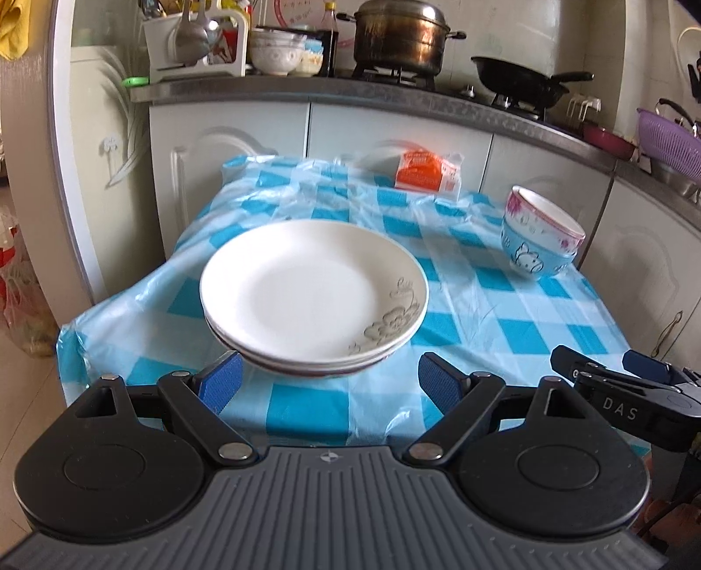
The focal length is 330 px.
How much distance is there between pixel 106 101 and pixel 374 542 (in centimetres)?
79.7

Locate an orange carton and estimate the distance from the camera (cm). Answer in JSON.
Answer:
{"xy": [427, 171], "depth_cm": 54.3}

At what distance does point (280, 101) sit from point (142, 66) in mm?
380

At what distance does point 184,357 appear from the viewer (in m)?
0.211

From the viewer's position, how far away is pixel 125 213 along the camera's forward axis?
674mm

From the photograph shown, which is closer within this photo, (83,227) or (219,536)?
(219,536)

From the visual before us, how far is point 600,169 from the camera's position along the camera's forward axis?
56.9 centimetres

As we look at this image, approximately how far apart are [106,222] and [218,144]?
1.049 ft

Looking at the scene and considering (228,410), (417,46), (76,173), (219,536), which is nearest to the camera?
(219,536)

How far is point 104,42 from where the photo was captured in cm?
41.7

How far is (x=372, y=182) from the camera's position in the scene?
0.573 m

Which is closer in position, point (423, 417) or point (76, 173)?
point (423, 417)

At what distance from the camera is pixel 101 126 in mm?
508

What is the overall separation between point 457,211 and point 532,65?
83.1cm

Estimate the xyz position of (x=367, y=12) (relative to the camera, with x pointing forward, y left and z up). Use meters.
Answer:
(0.588, -0.075, 0.627)

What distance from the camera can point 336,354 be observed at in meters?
0.210

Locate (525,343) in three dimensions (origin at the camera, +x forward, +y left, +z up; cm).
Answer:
(27.2, -18.3, -6.8)

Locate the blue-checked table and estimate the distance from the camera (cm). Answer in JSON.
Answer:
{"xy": [517, 325], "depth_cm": 29.3}

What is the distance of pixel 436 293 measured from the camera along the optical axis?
0.321 meters
